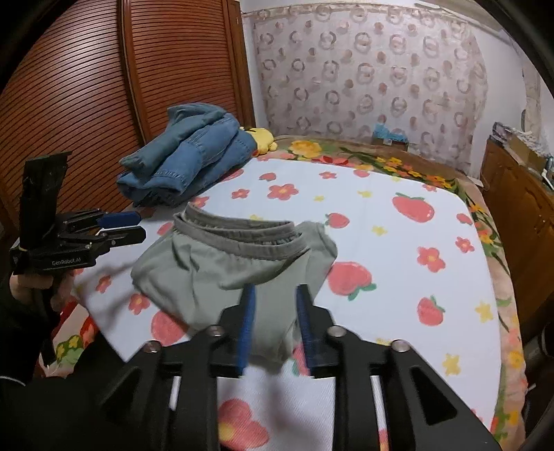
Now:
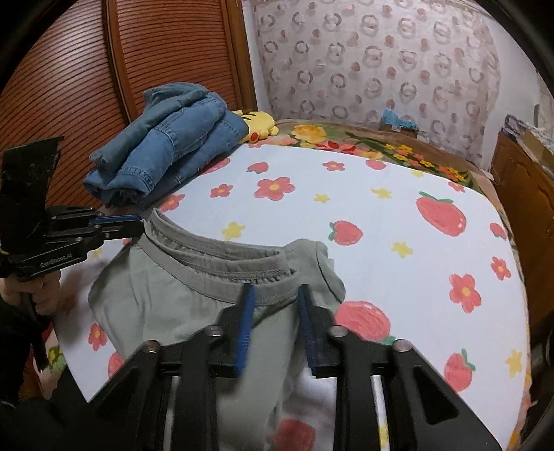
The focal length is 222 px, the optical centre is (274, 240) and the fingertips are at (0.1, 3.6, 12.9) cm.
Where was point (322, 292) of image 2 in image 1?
[321, 250]
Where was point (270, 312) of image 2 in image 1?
[289, 262]
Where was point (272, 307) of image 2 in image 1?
[290, 259]
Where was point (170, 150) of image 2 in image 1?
[200, 159]
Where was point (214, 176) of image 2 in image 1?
[232, 183]
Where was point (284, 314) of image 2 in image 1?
[298, 264]
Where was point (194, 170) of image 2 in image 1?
[215, 177]
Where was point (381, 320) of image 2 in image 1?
[365, 273]
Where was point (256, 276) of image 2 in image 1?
[276, 238]
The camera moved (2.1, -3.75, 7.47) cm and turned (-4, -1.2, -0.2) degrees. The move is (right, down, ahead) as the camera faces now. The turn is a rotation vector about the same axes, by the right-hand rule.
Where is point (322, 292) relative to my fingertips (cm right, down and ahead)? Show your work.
Same point in image 1: (321, 250)
Lens distortion: small
Without the rotation = (321, 250) rotated by (4, 1.2, 0.2) degrees = (326, 235)
Shift in y = 235 - 292 = -57 px
Pixels from centre = 235 - 240 = -5 px
Depth = (focal length * move down - pixels from centre * move ahead) / shift = (222 * (-3.75) - (-5) * 7.47) / (-57) = (-832.5 - (-37.35)) / (-57) = -795.15 / (-57) = 13.9 cm
Right of the camera: about 3.1 cm
Down from the camera: about 3.4 cm
Offset = (right, down, depth) - fingertips = (3.1, 3.4, 13.9) - (0.1, 3.6, 12.9) = (3.0, -0.2, 1.0) cm
Is that point where the fingertips would close? maybe
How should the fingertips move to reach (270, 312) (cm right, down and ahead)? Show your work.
Same point in image 1: (289, 262)
Lens distortion: small
Without the rotation = (289, 262) rotated by (4, 1.2, 0.2) degrees = (294, 247)
Shift in y = 247 - 312 = -65 px
Pixels from centre = 247 - 240 = 7 px
Depth = (focal length * move down - pixels from centre * move ahead) / shift = (222 * (-3.75) - 7 * 7.47) / (-65) = (-832.5 - 52.29) / (-65) = -884.79 / (-65) = 13.6 cm
Right of the camera = (x - centre x) * depth / focal length = (270 - 274) * 13.6 / 222 = -0.2 cm
Down from the camera = (y - centre y) * depth / focal length = (312 - 240) * 13.6 / 222 = 4.4 cm
Offset = (right, down, depth) - fingertips = (-0.2, 4.4, 13.6) - (0.1, 3.6, 12.9) = (-0.3, 0.8, 0.7) cm
Is that point where the fingertips would close? maybe
